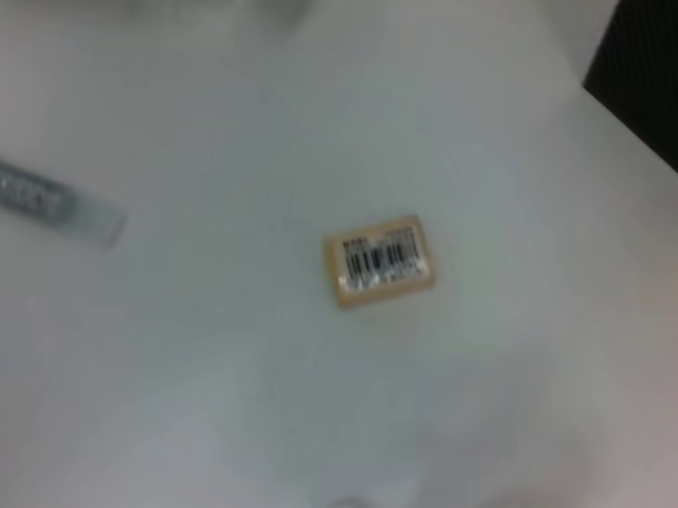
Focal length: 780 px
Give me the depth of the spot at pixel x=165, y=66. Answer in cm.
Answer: 28.0 centimetres
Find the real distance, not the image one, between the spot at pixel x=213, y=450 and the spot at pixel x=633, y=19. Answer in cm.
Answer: 17.6 centimetres
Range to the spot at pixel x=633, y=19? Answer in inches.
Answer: 8.5 inches
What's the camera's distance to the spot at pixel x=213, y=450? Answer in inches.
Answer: 9.6 inches
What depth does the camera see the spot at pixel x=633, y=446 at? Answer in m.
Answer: 0.234 metres
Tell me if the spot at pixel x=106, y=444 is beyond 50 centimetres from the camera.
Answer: nope
